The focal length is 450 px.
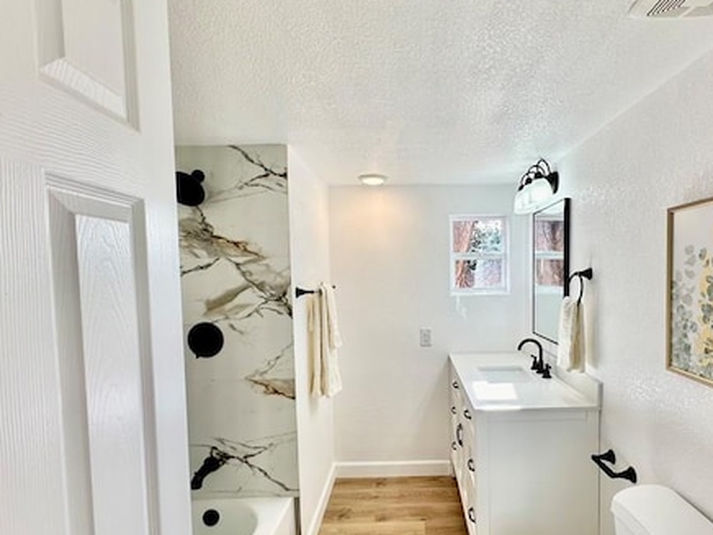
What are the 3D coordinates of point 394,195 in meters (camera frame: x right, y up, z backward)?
(0.31, 0.51, -3.30)

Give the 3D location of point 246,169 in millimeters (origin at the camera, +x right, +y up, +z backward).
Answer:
(-512, 468, -2331)

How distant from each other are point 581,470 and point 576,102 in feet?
5.20

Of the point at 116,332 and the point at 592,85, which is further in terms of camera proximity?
the point at 592,85

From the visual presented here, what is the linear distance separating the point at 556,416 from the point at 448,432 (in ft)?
4.79

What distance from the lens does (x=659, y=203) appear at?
4.58 ft

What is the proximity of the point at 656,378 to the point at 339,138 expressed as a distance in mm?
1633

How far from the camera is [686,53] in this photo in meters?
1.18

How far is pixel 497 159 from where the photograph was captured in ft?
8.17

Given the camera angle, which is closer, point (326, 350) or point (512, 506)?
point (512, 506)

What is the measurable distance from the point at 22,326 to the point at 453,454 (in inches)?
115

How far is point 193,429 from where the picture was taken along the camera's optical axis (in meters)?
2.40

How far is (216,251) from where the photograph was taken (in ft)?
7.74

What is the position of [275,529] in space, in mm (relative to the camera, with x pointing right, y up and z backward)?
(-355, -1205, -2070)

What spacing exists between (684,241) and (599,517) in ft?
4.57

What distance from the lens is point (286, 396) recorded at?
7.56ft

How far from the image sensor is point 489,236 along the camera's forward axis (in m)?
3.25

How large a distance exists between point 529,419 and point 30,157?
1.95 meters

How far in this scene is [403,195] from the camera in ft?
10.8

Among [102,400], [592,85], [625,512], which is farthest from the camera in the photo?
[592,85]

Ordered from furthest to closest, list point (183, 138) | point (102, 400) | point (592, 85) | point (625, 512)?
1. point (183, 138)
2. point (592, 85)
3. point (625, 512)
4. point (102, 400)

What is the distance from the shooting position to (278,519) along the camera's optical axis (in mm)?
2137

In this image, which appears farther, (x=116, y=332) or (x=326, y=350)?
(x=326, y=350)
